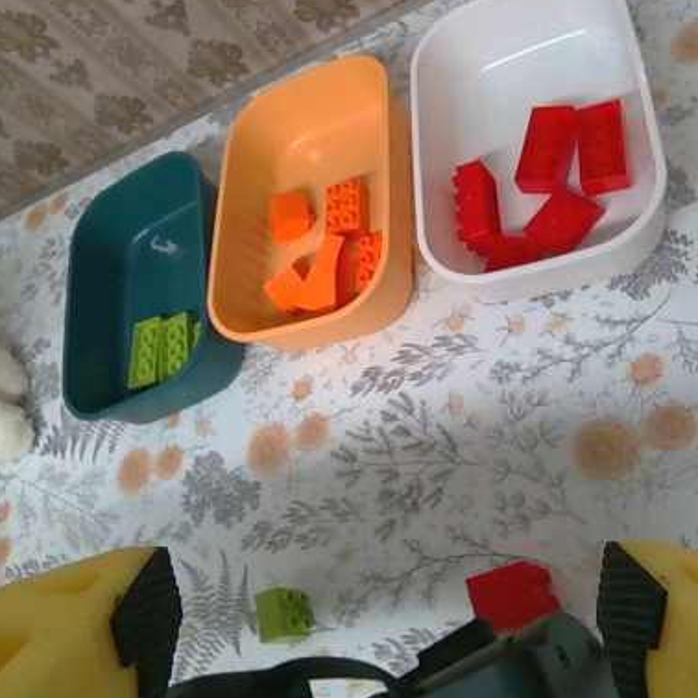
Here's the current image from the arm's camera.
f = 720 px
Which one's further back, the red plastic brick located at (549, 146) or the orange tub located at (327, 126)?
orange tub
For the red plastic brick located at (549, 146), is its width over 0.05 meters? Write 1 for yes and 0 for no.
0
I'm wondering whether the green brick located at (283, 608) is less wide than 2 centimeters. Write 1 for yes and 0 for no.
0
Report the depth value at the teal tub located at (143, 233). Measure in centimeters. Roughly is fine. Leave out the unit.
74
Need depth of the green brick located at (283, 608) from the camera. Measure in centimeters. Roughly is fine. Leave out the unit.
48
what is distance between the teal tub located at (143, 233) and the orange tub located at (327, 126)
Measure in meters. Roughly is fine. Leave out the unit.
0.23
